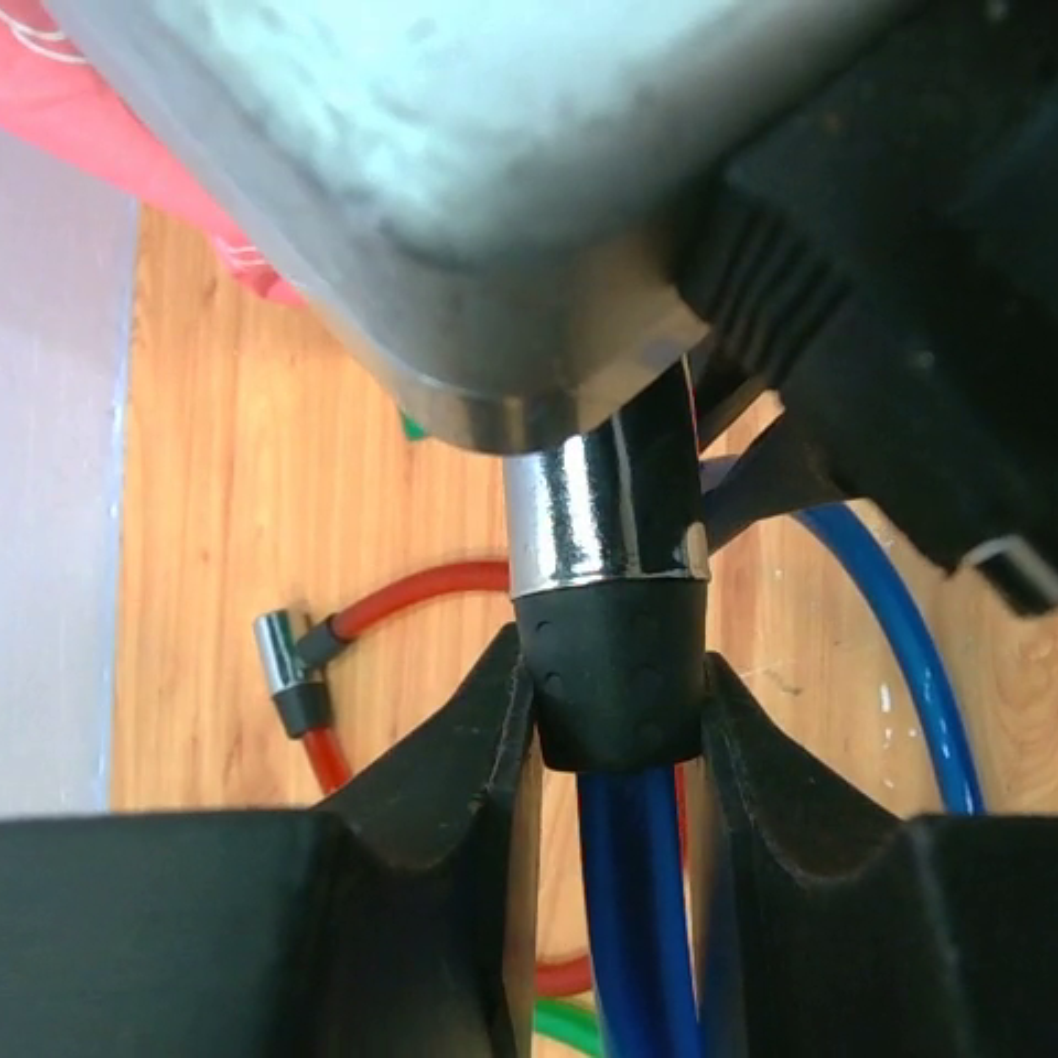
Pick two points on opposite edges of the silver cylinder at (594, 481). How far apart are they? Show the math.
Actual span ≈ 2.2 cm
Edges: (506, 490), (695, 472)
Span in the image = sqrt((695 - 506)^2 + (490 - 472)^2) = 190 px
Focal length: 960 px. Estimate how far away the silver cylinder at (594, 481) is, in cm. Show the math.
Distance = focal length * actual span / span in the image = 960 * 2.2 / 190 = 11.1 cm
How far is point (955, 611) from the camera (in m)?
0.287
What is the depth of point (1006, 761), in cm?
27.8
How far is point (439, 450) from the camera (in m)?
0.420
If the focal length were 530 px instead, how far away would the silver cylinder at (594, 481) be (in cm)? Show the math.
Distance = focal length * actual span / span in the image = 530 * 2.2 / 190 = 6.1 cm
